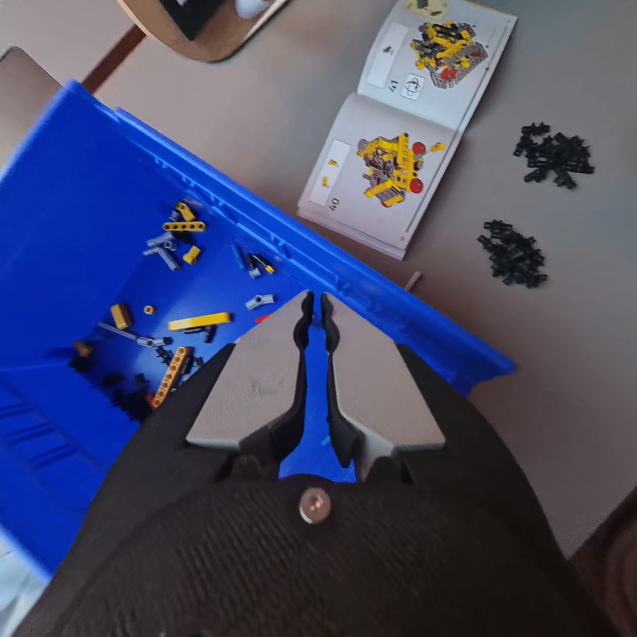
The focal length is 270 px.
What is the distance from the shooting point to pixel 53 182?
166mm

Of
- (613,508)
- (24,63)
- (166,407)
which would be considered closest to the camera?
(166,407)

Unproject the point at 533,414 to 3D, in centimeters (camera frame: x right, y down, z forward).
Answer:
(16.8, 7.5, 21.0)

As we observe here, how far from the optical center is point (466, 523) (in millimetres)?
47

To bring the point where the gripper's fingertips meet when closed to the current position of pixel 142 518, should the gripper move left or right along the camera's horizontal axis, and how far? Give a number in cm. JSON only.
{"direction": "left", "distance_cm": 3.3}

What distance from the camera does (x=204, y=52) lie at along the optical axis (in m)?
0.188

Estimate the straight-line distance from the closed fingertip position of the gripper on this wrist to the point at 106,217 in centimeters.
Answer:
17.8

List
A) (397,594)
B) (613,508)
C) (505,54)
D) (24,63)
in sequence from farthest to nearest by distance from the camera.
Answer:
(24,63) → (505,54) → (613,508) → (397,594)

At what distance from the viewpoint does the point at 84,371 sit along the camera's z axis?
243 millimetres

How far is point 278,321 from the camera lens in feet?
0.351

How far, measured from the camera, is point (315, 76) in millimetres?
249

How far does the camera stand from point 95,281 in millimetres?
228

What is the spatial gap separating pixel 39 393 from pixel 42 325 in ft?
0.175

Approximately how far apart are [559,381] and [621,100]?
239 millimetres

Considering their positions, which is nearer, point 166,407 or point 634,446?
point 166,407

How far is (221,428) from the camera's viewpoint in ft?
0.221

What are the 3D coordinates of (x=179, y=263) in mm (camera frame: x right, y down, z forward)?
(-126, -50, 243)

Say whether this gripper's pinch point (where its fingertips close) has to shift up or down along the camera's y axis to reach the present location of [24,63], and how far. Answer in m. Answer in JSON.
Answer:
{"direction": "up", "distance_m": 0.251}

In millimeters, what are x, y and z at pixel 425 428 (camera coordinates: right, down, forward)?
(27, 28, 68)

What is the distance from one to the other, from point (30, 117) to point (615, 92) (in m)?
0.545

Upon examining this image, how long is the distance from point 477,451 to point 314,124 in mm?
281

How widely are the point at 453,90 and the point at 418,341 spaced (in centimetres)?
21.9

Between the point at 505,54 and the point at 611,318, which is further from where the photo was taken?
the point at 505,54

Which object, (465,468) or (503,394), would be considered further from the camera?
(503,394)

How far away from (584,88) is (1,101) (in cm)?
55.6

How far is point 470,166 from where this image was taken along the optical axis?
0.752 feet

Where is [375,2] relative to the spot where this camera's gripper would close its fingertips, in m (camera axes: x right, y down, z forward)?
(0.053, -0.279, 0.096)
